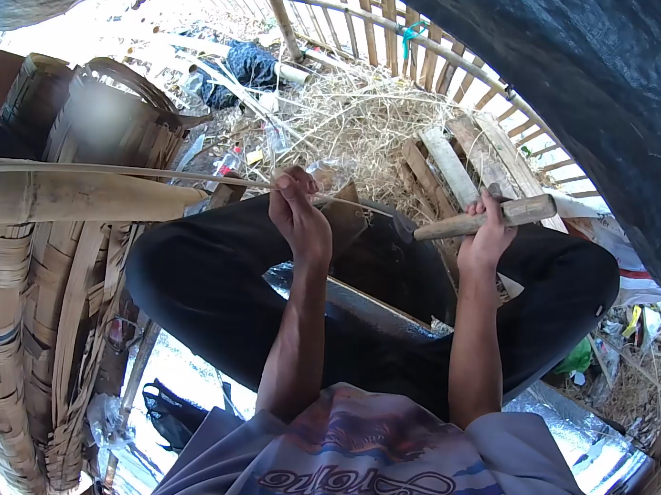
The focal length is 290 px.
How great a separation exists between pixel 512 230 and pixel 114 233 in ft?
2.385

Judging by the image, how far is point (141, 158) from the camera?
1.556ft

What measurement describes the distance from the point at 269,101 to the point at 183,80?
0.536 m

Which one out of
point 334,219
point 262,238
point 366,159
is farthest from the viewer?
point 366,159

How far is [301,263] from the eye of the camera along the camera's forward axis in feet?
1.123

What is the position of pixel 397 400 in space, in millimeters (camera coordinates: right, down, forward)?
(83, 194, 328)

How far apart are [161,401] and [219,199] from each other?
0.590 metres

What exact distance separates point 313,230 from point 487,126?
0.815m

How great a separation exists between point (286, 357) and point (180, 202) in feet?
1.356

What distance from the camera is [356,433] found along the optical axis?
0.844 feet

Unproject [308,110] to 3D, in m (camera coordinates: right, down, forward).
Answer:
(-0.099, -0.590, 1.159)

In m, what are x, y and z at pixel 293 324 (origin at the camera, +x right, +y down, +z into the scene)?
(-0.045, 0.092, 0.342)

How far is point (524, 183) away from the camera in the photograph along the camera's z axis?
0.772 metres

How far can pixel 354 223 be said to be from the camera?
71.5 centimetres

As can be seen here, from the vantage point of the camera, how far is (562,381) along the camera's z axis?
925mm

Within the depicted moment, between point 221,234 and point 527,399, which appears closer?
point 221,234

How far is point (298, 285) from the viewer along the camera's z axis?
34.5 cm

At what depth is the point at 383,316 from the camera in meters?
0.570

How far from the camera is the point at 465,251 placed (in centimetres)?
38.8

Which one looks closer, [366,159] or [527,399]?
[527,399]

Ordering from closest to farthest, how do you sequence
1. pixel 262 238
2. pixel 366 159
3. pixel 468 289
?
1. pixel 468 289
2. pixel 262 238
3. pixel 366 159

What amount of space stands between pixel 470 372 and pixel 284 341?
25.8cm

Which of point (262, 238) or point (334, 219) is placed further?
point (334, 219)
